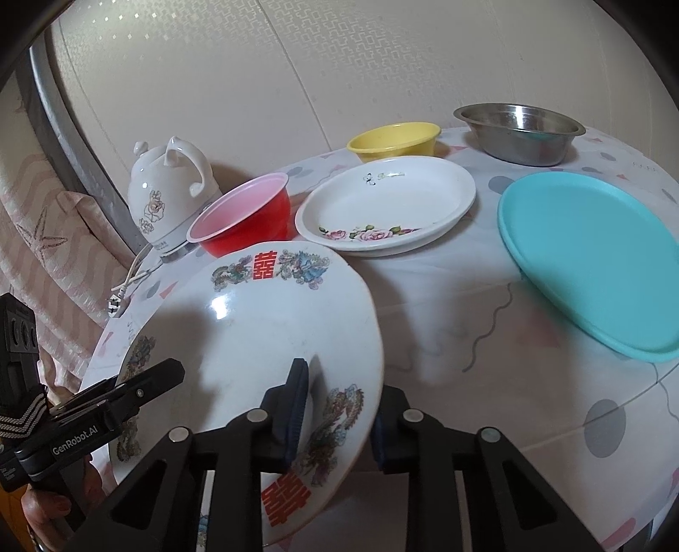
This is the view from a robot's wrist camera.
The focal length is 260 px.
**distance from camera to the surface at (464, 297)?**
around 13.7 cm

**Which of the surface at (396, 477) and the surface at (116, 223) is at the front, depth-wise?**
the surface at (396, 477)

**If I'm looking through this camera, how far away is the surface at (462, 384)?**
around 10.6 cm

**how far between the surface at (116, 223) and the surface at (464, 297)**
around 66.3 cm

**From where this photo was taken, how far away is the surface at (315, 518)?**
around 8.5 cm

